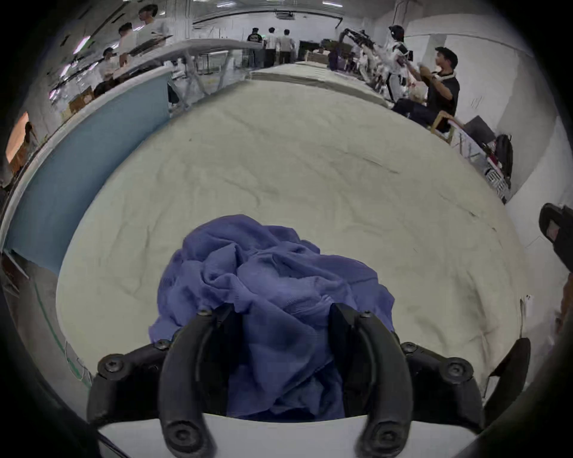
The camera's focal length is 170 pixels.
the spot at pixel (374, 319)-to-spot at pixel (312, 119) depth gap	31.9 centimetres
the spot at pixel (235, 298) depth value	9.6 centimetres
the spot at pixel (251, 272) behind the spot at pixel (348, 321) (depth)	2.9 centimetres
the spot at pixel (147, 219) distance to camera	18.8 centimetres
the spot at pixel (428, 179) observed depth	33.8 centimetres
